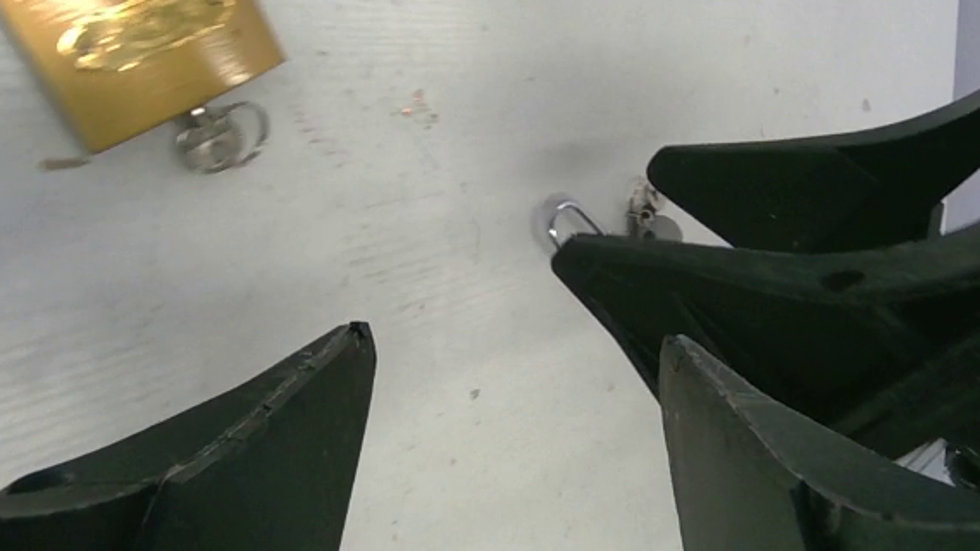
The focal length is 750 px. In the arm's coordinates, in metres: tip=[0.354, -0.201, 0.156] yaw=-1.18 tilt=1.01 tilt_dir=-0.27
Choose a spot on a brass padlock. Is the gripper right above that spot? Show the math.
Brass padlock: pixel (133, 18)
Going straight down, the gripper lands at: (231, 262)
Error right in the picture ≈ -0.031 m
Error up in the picture ≈ 0.075 m
Picture right, in the arm's axes = (cos(yaw), sin(yaw)) = (cos(-1.18), sin(-1.18)) = (0.381, -0.925)
Picture up, in the arm's axes = (-sin(yaw), cos(yaw)) = (0.925, 0.381)
Move = error right * picture right + error up * picture up = -0.031 * (0.381, -0.925) + 0.075 * (0.925, 0.381) = (0.058, 0.057) m
Goal = tip + move = (0.354, -0.201) + (0.058, 0.057) = (0.412, -0.144) m
Length of the move = sqrt(0.058^2 + 0.057^2) = 0.081 m
Lined up (within 0.02 m)? 0.081 >= 0.02, so no
